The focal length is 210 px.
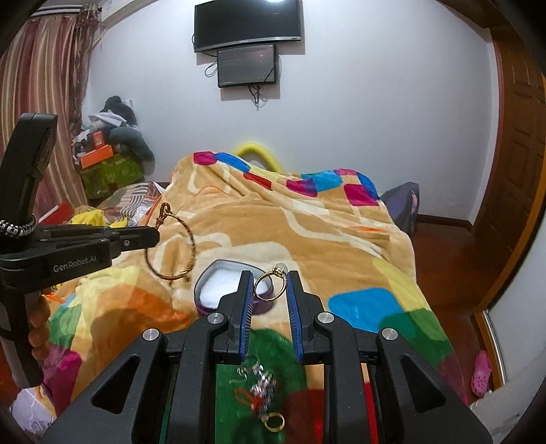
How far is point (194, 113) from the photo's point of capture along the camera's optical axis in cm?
137.1

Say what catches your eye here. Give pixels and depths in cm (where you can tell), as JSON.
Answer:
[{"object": "gold ring", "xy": [275, 421]}, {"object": "box", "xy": [218, 283], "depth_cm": 27.4}]

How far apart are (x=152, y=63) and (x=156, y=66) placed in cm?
5.9

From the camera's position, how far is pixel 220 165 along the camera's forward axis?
0.701 meters

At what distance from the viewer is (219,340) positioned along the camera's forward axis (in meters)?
0.070

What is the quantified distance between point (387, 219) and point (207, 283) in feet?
1.842

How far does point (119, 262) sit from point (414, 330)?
0.510 metres

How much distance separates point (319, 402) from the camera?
143mm

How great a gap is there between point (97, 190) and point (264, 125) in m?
1.465

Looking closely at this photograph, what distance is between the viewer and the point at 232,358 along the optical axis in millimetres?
66

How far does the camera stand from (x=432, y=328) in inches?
7.95

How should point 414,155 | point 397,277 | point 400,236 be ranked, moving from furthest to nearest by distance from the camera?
point 414,155
point 400,236
point 397,277

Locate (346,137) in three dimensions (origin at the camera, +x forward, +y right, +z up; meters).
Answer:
(1.284, 0.549, 0.612)

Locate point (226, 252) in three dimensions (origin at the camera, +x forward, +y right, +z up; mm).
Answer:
(362, -70, -46)

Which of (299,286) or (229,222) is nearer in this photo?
(299,286)

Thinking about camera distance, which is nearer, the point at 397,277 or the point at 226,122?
the point at 397,277

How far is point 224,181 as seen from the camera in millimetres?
675

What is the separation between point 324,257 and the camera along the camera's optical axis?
0.345 meters
